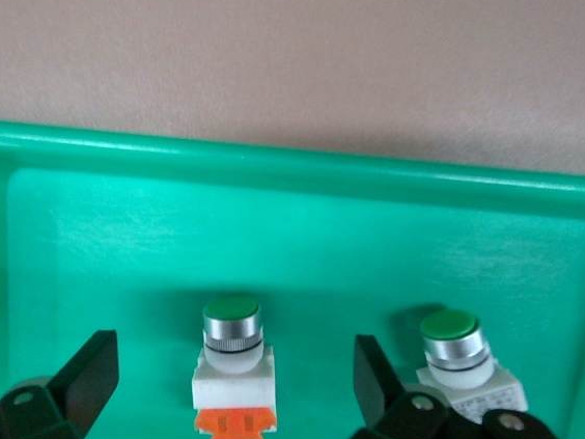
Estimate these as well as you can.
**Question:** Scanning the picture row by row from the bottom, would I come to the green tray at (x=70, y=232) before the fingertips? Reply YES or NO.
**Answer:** NO

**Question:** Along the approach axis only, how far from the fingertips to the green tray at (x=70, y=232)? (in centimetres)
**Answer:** 3.5 centimetres

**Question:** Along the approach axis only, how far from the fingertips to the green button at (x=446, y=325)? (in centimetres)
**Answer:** 2.1 centimetres

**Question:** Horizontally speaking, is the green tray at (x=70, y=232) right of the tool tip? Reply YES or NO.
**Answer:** NO

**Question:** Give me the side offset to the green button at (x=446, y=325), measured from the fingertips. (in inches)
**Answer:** 3.8 inches to the right

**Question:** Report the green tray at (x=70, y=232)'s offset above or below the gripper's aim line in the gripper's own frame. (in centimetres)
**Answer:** 4.6 centimetres up

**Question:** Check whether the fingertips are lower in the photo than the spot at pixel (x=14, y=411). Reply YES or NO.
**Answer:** NO

